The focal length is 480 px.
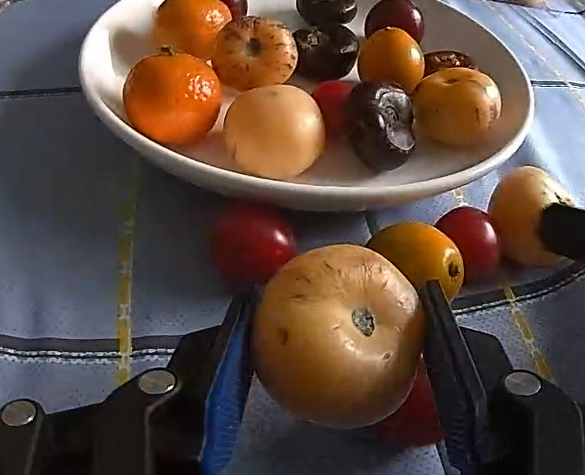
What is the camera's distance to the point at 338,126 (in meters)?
0.217

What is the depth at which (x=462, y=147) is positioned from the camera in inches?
8.76

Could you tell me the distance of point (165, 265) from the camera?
0.626ft

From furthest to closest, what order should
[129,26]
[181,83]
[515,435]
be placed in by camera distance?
[129,26] → [181,83] → [515,435]

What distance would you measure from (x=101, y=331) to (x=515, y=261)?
18.0 centimetres

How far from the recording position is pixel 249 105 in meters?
0.198

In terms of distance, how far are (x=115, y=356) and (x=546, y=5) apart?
1.756 ft

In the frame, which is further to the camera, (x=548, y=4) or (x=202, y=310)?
(x=548, y=4)

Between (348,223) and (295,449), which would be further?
(348,223)

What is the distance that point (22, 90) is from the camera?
0.256 meters

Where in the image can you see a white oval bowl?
(122, 109)

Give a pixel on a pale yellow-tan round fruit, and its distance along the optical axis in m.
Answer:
(340,334), 0.098 m

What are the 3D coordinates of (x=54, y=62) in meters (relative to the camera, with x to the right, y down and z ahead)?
(-0.164, -0.111, 0.278)

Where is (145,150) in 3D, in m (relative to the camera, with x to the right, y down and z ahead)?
(-0.058, -0.032, 0.178)

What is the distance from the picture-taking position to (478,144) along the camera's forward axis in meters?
0.219

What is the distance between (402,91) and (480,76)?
4.3cm

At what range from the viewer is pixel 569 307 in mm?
188

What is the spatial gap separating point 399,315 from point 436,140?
0.496 ft

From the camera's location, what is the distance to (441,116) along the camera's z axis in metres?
0.217
